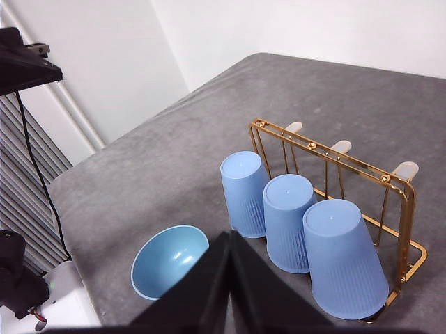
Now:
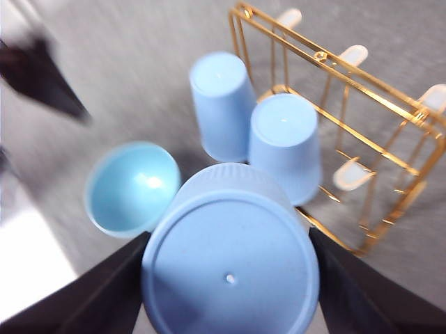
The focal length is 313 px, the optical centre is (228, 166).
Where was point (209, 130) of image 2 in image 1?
[235, 208]
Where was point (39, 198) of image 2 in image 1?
[90, 279]
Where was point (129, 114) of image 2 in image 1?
[171, 207]
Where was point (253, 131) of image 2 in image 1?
[266, 199]
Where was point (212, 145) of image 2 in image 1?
[238, 221]
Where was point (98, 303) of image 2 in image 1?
on the gripper
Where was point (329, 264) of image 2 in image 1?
on the gripper
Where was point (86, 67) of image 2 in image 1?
[139, 175]
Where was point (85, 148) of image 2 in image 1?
[133, 236]
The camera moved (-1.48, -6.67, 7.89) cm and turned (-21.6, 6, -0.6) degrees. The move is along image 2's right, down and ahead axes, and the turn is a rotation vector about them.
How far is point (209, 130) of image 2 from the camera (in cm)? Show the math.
In image 1: (235, 208)
Lens distortion: small
With the camera's turn undone = (235, 208) rotated by (21.6, -6, 0.6) degrees = (202, 88)
Shift in y = 88 - 130 = -42 px
Pixels from centre = 88 - 166 = -78 px
Depth = (focal length * move down - pixels from centre * move ahead) / shift = (313 * (-6.67) - (-78) * 7.89) / (-42) = (-2087.71 - (-615.42)) / (-42) = -1472.29 / (-42) = 35.1 cm
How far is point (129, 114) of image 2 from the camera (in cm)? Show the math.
In image 1: (171, 207)
Lens distortion: small
With the camera's turn undone = (171, 207) rotated by (21.6, -6, 0.6) degrees = (134, 86)
Shift in y = 86 - 114 = -28 px
Pixels from centre = 86 - 166 = -80 px
Depth = (focal length * move down - pixels from centre * move ahead) / shift = (313 * (-6.67) - (-80) * 7.89) / (-28) = (-2087.71 - (-631.2)) / (-28) = -1456.51 / (-28) = 52.0 cm
